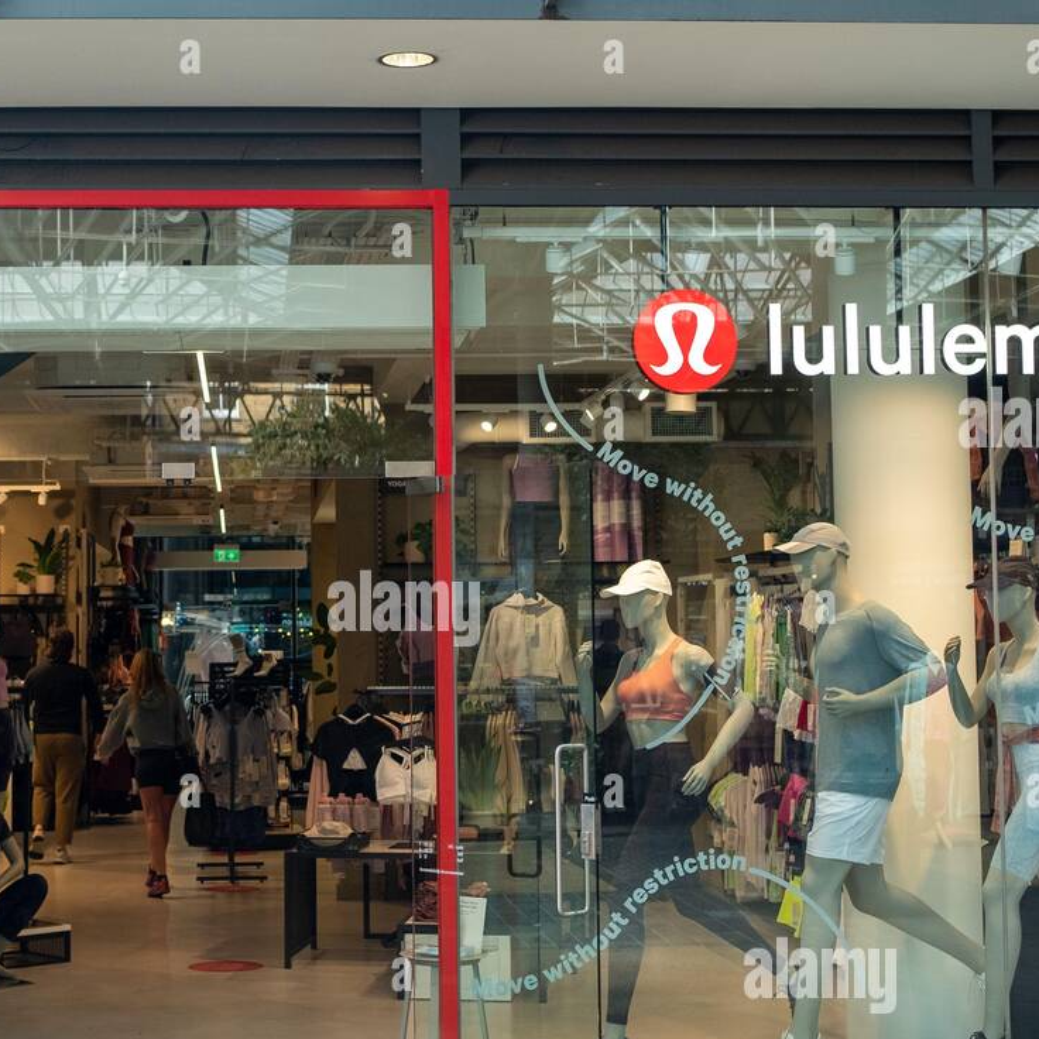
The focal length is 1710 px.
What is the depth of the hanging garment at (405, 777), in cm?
846.1
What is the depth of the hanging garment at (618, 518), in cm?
545.7
